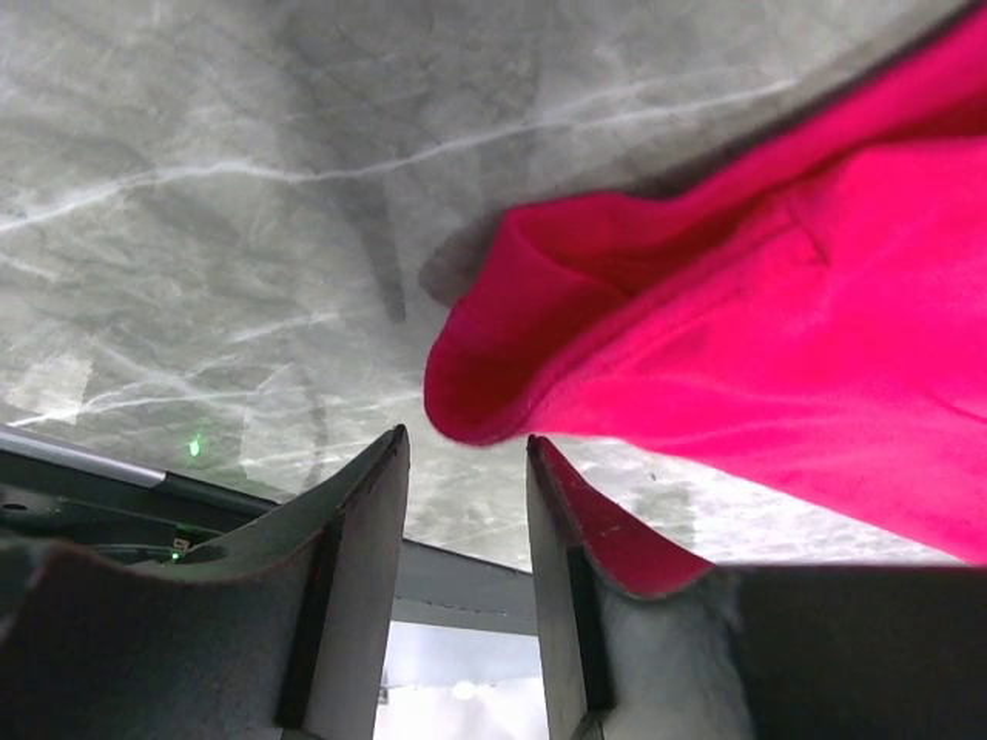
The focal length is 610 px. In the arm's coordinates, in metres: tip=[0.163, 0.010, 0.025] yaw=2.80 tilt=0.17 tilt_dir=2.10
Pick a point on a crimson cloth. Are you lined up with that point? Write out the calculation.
Crimson cloth: at (773, 324)
Where the gripper would land: (459, 371)
Offset right in the picture ≈ 0.067 m
Offset up in the picture ≈ 0.031 m
Picture right, in the arm's axes = (cos(yaw), sin(yaw)) = (cos(2.80), sin(2.80)) = (-0.942, 0.335)
Picture up, in the arm's axes = (-sin(yaw), cos(yaw)) = (-0.335, -0.942)
Move = offset right × picture right + offset up × picture up = 0.067 × (-0.942, 0.335) + 0.031 × (-0.335, -0.942) = (-0.073, -0.007) m
New position = tip + move = (0.163, 0.010) + (-0.073, -0.007) = (0.090, 0.003) m
Distance to move = √((-0.073)² + (-0.007)²) = 0.073 m
Lined up (within 0.02 m)? 0.073 ≥ 0.02, so no
